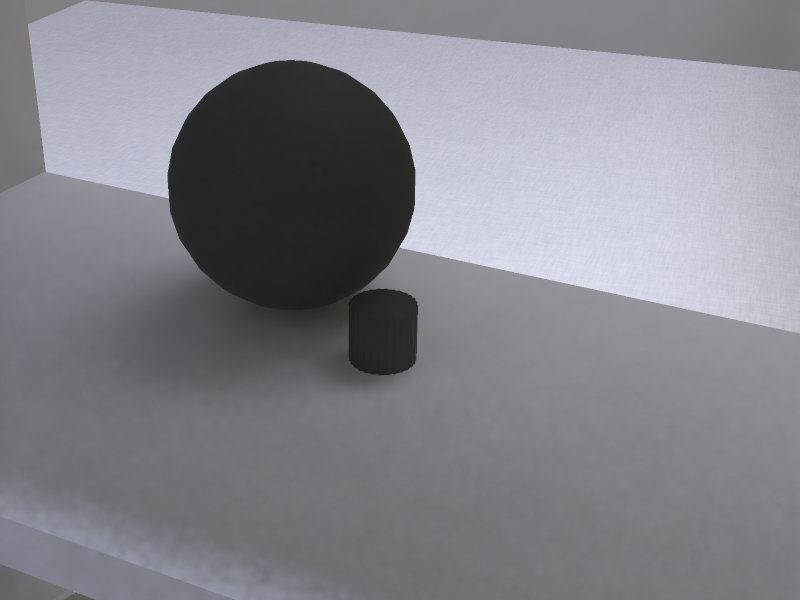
The direct distance between the spot at x=169, y=136 and the ball at x=291, y=185 works out to 0.891 m.
For the ball at x=291, y=185 versus the spot at x=284, y=519, the deeper object is the ball at x=291, y=185.
From the lens, the cap at x=383, y=331 is about 0.302 m away.
A string stretched from the cap at x=383, y=331 to the spot at x=284, y=519 would measure 0.064 m.
Taking depth into account, the spot at x=258, y=191 and the spot at x=769, y=358 are 0.139 m apart.
